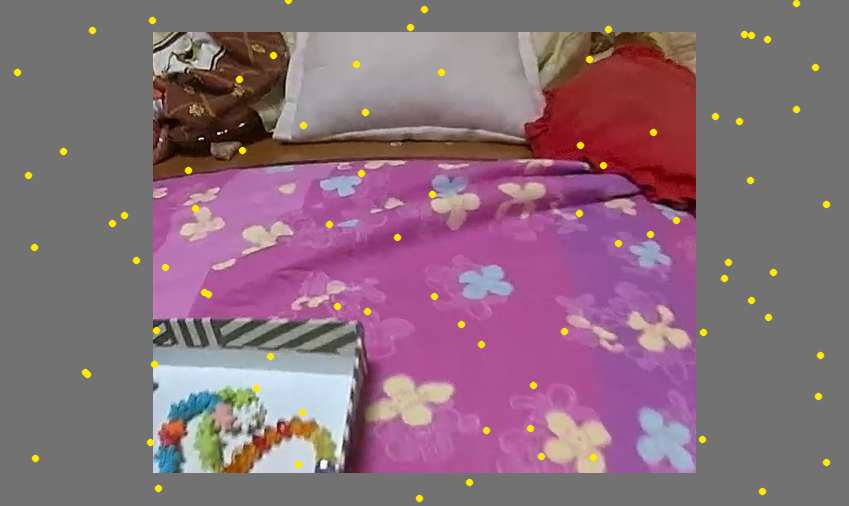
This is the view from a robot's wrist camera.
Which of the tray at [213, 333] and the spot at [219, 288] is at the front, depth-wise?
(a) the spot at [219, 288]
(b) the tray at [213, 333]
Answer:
(b)
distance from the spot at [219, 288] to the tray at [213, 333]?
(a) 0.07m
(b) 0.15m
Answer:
(a)
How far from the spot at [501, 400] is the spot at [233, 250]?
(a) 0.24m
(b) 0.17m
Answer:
(a)
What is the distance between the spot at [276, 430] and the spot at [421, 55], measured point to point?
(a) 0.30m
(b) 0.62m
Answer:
(b)
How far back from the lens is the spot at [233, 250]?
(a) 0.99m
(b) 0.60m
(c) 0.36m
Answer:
(c)
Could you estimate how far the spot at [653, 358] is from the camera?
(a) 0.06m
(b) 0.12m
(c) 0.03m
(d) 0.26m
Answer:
(d)
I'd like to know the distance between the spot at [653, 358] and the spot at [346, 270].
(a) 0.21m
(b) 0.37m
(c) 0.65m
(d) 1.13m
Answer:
(a)
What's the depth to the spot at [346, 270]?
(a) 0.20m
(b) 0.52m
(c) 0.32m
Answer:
(c)
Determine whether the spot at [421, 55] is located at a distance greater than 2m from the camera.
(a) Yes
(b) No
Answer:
(b)
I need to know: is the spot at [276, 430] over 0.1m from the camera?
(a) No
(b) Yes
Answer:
(b)
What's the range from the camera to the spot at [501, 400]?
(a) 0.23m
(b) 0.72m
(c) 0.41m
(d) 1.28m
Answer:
(a)
